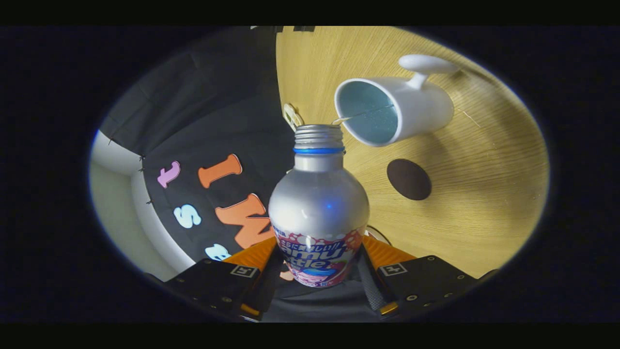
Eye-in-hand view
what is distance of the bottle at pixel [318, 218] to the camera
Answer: I'd say 7.9 cm.
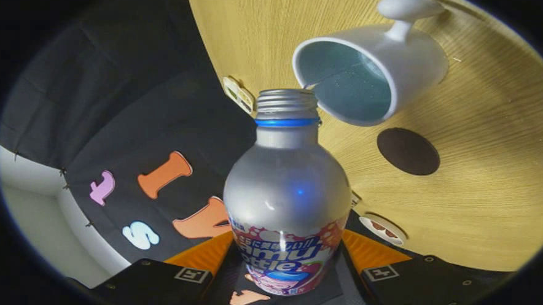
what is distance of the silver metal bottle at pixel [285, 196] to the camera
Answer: I'd say 7.8 cm.
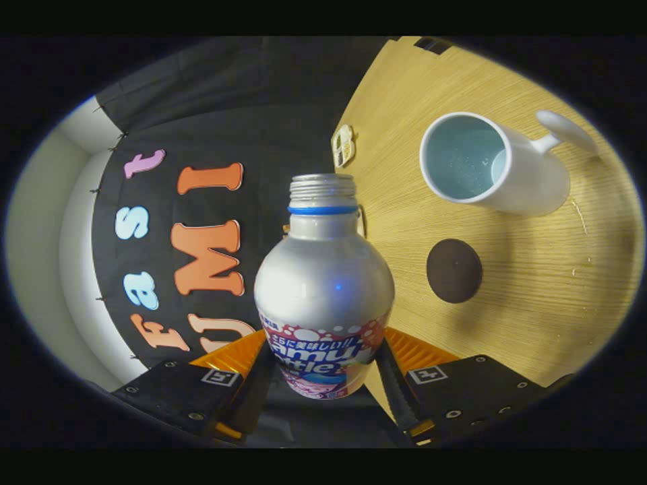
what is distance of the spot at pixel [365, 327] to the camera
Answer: I'd say 8.4 cm.
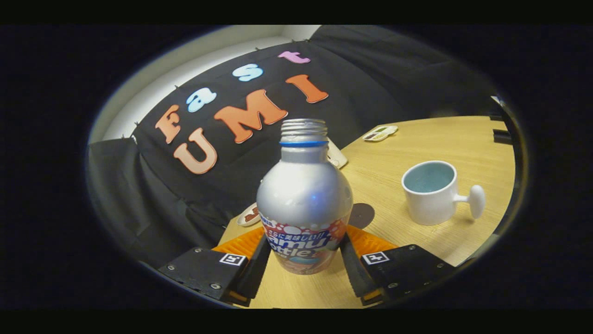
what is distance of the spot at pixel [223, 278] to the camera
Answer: I'd say 5.1 cm.
